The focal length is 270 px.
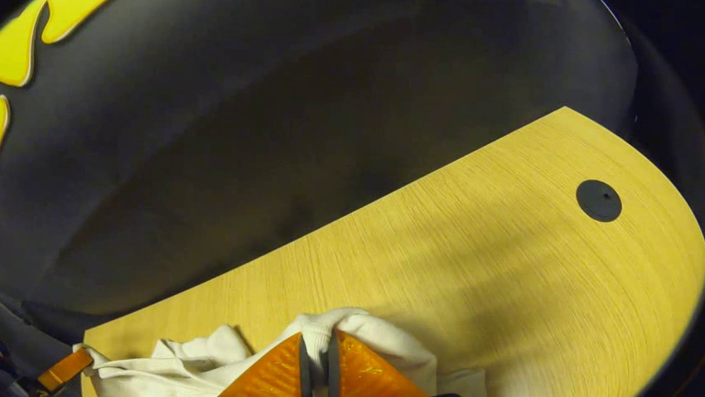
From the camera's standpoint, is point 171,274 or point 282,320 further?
point 171,274

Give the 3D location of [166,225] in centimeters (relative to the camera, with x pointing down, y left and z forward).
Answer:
(3.0, 19.9, 23.5)

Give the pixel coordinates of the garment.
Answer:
(160,389)

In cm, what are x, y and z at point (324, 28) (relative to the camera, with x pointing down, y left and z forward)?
(-14.8, 1.5, 16.4)

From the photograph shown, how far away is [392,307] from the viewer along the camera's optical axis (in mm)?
196

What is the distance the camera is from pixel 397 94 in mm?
218

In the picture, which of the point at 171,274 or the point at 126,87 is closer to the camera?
the point at 126,87

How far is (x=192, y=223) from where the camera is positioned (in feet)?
0.801

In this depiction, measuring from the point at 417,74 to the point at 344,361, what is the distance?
0.244 meters

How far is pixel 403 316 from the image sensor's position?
0.614 feet

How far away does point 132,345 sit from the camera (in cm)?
25.2

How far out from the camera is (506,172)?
9.85 inches

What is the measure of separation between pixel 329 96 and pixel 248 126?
2.81 inches

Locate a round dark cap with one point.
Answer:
(597, 200)

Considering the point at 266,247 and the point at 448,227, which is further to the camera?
the point at 266,247

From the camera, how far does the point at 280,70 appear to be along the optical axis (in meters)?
0.178

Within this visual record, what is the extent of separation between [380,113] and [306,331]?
0.202 meters

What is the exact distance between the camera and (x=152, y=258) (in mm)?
257

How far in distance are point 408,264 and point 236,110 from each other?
0.204 metres
